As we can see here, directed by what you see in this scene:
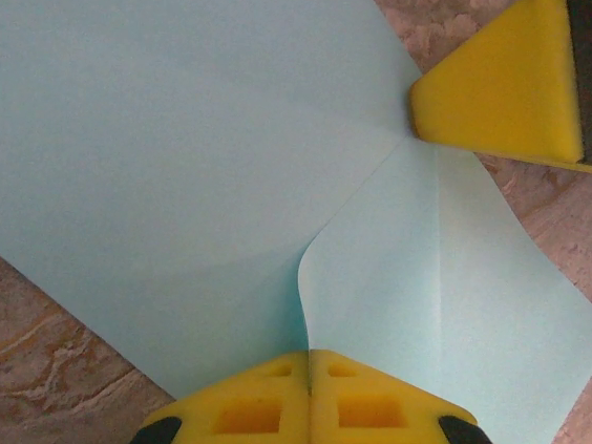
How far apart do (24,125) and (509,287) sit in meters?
0.13

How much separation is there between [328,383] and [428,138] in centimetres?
6.4

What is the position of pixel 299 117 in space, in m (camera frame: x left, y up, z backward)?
(-0.001, 0.024, -0.095)

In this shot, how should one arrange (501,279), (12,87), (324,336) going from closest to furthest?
(12,87) → (324,336) → (501,279)

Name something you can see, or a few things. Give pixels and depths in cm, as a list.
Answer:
- folded blue paper sheet (169, 125): 8.3 cm

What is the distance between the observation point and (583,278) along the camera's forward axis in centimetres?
14.2

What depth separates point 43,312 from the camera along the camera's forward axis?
0.07 metres

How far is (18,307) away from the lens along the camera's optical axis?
7.2cm

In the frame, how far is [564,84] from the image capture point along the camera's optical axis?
0.07 metres

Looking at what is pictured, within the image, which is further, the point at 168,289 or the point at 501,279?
the point at 501,279

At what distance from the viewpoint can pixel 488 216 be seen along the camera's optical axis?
0.12 m

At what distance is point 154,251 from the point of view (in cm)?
8.2

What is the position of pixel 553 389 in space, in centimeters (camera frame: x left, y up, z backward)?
(-8.6, -5.6, -13.5)

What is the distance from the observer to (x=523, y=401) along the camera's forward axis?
128 mm

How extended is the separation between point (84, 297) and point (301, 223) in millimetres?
47

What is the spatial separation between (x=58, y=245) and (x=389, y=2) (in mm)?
97

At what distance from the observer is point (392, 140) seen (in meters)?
0.11

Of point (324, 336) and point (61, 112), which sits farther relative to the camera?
point (324, 336)
